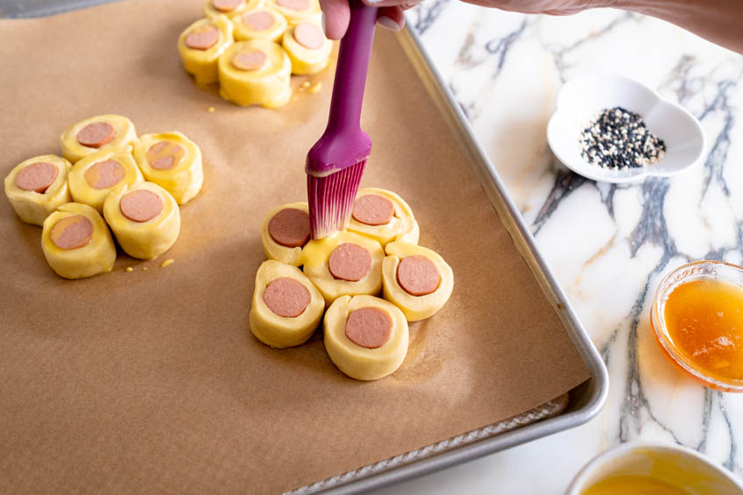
- Find the true width of the sliced hot dog at (369, 328).
- 23 mm.
- Camera-to-brush bristle at (332, 200) range?
- 522 mm.
- How much does the white ceramic dish at (636, 102) measure along its longest side?
- 90 mm.
- How long is the brush bristle at (332, 200)?
- 46 mm.
